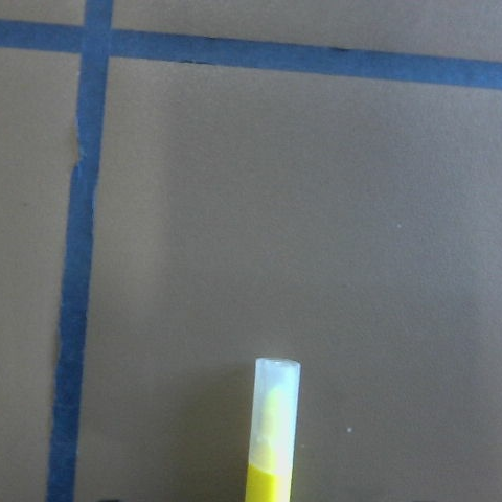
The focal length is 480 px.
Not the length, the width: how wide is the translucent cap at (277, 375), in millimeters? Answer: 16 mm, roughly.
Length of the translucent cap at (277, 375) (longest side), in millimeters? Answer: It's 38 mm long.
